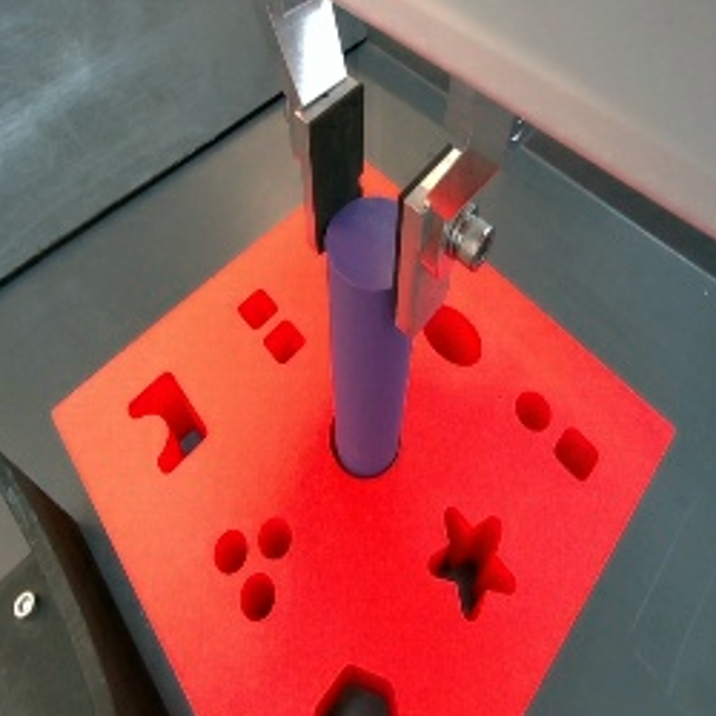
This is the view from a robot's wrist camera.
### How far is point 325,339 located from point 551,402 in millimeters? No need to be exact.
123

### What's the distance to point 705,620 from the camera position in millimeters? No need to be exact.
236

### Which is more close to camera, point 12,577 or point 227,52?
point 12,577

